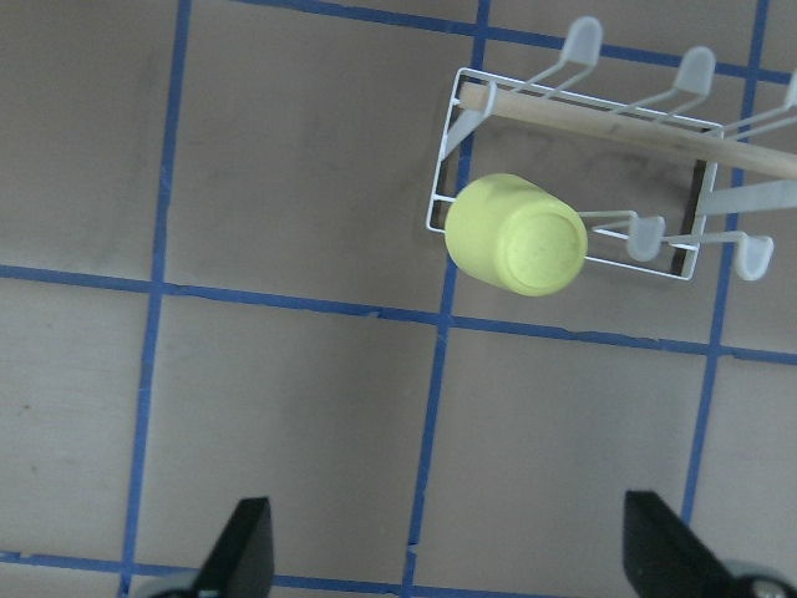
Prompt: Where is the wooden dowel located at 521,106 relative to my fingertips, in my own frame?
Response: 5.0 centimeters to the right; 14.6 centimeters up; 15.5 centimeters forward

